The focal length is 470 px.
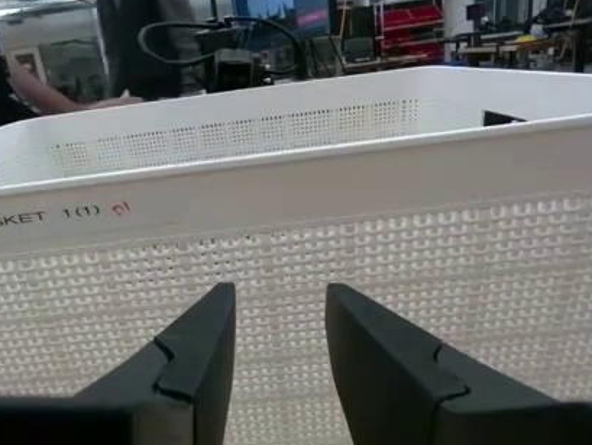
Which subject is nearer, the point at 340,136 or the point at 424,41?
the point at 340,136

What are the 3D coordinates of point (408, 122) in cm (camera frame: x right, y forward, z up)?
(9.8, 43.2, 8.9)

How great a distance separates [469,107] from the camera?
1.135ft

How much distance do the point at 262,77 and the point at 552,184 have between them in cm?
47.1

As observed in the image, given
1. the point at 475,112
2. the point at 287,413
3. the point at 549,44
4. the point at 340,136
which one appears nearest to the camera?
the point at 287,413

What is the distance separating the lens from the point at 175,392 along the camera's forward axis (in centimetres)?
5.8

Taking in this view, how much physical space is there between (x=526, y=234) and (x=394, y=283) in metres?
0.04

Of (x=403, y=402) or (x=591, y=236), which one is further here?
(x=591, y=236)

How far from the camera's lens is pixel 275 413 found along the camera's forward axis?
6.67 inches

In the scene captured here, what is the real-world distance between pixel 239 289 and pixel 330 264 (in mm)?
29

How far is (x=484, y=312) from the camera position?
0.16 meters

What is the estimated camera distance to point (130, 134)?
410 mm

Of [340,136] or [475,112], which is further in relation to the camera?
[340,136]

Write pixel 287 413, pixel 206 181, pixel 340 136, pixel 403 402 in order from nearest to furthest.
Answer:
pixel 403 402 < pixel 206 181 < pixel 287 413 < pixel 340 136

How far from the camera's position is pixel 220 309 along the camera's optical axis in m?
0.09

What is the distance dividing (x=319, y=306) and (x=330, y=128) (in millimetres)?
296

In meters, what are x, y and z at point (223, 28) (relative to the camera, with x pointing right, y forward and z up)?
(-0.093, 0.586, 0.246)

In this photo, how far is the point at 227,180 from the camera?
0.13 metres

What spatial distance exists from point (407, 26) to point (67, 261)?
18.301 feet

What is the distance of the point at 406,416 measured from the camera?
0.07 metres

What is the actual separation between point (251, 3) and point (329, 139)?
114.0 cm

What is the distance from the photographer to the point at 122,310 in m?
0.15

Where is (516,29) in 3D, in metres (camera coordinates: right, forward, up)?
(2.271, 5.190, 2.011)
